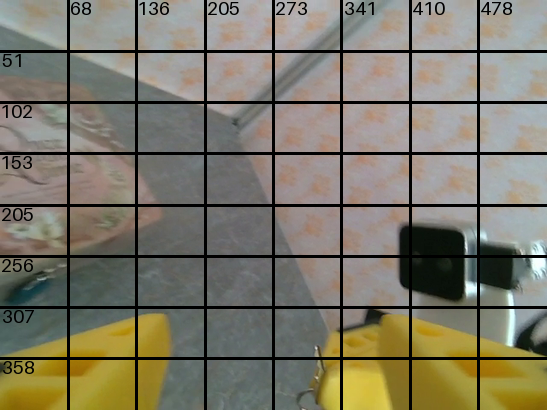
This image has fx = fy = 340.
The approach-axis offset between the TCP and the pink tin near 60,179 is 20.1 centimetres.
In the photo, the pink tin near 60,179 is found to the left of the gripper.
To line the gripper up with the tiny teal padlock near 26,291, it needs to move 20.0 centimetres left.
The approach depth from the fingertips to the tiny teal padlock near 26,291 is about 14.0 centimetres.
